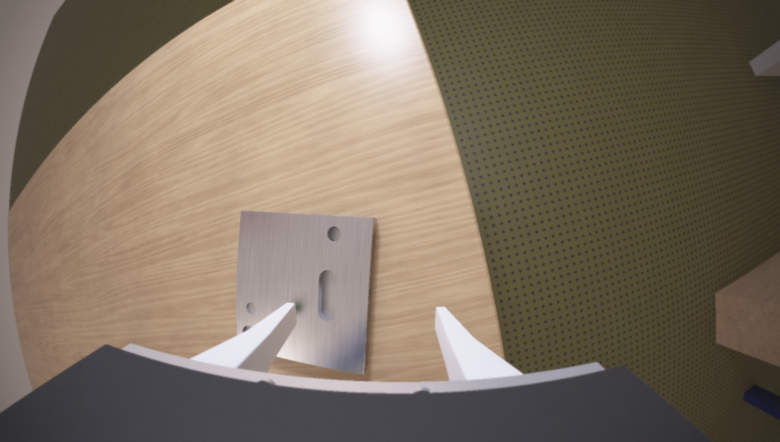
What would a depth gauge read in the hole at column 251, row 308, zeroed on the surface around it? 0.003 m
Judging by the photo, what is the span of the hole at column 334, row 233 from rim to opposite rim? 0.012 m
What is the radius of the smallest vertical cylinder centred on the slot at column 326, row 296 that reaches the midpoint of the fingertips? 0.062 m
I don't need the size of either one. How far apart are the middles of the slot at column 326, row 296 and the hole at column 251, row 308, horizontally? 0.076 m
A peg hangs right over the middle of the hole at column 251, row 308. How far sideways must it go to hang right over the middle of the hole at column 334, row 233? 0.104 m
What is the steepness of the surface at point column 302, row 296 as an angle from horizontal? 0°
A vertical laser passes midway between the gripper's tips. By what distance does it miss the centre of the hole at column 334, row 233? 0.066 m
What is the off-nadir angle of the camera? 11°
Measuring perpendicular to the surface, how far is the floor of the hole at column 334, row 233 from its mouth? 0.008 m
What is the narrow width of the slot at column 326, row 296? 0.015 m
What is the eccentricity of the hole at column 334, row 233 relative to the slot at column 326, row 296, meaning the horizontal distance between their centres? 0.050 m
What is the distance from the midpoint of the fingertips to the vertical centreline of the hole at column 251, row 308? 0.138 m
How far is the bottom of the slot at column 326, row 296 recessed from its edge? 0.009 m
